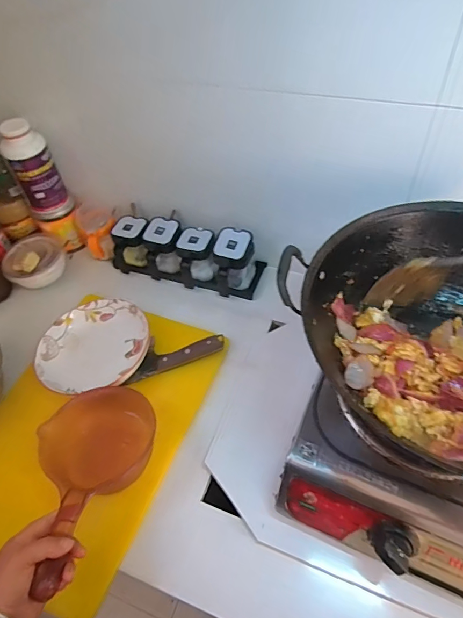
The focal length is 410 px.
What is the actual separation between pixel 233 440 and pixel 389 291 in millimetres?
331

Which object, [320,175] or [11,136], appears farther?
[320,175]

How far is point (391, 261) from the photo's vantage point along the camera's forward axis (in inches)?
22.83

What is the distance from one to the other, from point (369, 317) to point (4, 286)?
0.750m

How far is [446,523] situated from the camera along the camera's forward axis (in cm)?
47.4

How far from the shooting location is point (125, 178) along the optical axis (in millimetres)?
884

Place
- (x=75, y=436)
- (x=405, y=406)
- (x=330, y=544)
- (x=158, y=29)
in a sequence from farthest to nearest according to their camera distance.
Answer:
1. (x=158, y=29)
2. (x=75, y=436)
3. (x=330, y=544)
4. (x=405, y=406)

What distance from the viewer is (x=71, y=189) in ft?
3.054

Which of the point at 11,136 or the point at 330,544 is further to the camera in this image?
the point at 11,136

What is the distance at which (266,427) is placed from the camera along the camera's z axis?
26.53 inches

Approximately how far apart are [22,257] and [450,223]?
2.551ft

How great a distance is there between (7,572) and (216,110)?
831 millimetres

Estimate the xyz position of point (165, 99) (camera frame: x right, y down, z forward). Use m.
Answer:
(-0.132, -0.420, 0.821)

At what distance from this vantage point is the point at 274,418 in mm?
679

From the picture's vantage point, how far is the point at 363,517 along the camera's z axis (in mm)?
496

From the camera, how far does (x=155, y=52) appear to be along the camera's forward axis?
2.545 ft

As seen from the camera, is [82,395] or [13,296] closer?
[82,395]

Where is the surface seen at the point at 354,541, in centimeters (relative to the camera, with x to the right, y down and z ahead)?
(15.4, 29.2, 51.7)

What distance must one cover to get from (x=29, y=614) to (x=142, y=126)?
81.9 centimetres

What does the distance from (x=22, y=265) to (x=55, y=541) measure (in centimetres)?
55.4

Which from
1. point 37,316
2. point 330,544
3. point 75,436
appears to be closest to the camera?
point 330,544

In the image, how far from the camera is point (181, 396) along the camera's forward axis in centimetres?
70.1

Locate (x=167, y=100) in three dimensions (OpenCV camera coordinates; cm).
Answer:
(-12.7, -41.7, 82.1)
